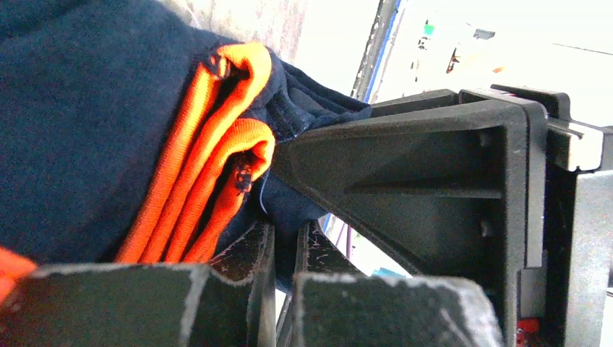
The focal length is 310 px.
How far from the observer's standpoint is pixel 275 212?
0.116 metres

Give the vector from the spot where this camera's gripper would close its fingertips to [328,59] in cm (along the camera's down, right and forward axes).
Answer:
(-8.7, 2.0, 3.8)

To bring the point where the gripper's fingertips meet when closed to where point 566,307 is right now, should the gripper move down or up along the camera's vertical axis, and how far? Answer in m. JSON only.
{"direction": "down", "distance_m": 0.023}

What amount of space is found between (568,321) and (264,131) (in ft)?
0.364

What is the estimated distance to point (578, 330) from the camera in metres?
0.097

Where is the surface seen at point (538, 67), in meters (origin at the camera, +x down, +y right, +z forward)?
(-0.744, 1.602, 2.125)

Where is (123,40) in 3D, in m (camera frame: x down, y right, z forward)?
(-0.027, -0.036, 0.061)

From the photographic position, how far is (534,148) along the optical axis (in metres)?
0.083

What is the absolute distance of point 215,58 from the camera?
0.254ft

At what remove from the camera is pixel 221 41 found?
0.085 meters

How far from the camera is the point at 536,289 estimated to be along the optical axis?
0.106 metres

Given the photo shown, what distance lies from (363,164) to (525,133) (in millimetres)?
47

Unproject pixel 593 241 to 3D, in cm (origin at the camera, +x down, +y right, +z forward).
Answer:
(1.9, 8.1, 8.7)

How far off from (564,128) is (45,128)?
0.116 meters

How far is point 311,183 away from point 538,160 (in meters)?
0.069

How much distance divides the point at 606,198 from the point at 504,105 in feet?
0.116

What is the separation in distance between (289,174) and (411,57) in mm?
684

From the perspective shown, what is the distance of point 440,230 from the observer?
110 millimetres

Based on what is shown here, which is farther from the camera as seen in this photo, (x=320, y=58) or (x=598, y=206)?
(x=320, y=58)

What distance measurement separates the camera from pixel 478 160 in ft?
0.326

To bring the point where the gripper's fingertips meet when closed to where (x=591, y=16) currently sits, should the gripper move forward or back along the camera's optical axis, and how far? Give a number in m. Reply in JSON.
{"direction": "forward", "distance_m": 1.859}

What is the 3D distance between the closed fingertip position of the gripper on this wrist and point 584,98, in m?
2.791

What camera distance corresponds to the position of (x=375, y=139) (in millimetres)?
104

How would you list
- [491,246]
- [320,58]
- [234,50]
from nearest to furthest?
[234,50], [491,246], [320,58]

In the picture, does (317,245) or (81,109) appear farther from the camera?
(317,245)

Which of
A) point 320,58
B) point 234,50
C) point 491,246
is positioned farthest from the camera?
point 320,58
